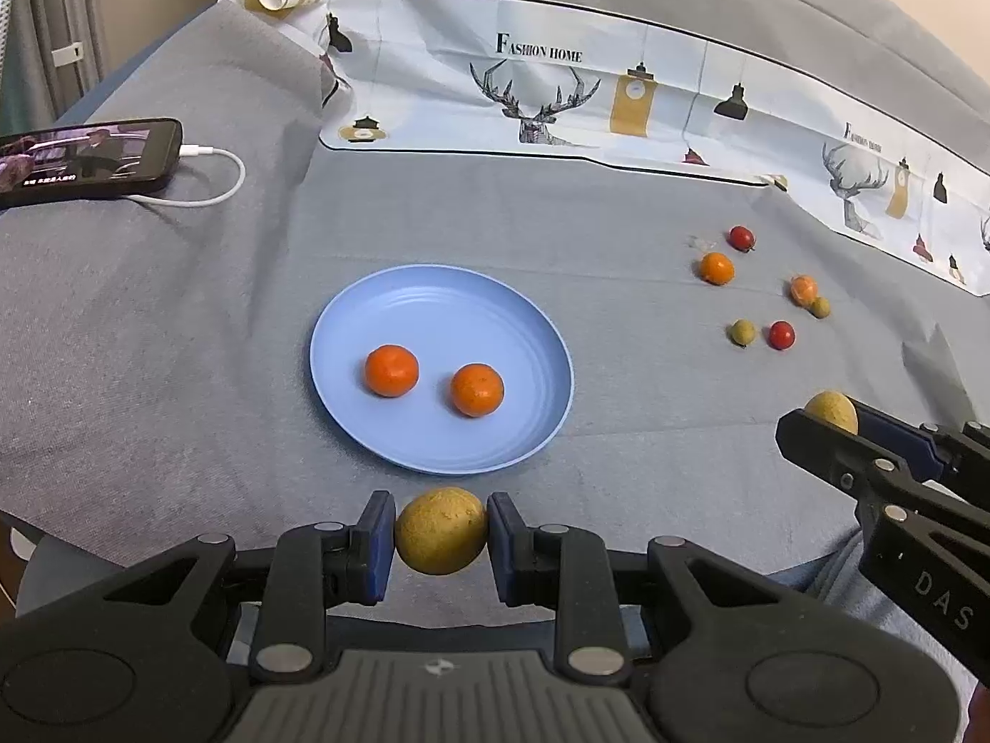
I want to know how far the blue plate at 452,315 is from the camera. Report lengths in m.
0.441 meters
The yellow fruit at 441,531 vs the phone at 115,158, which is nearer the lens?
the yellow fruit
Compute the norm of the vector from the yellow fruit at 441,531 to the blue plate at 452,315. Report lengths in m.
0.326 meters
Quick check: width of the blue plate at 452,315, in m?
0.196 meters
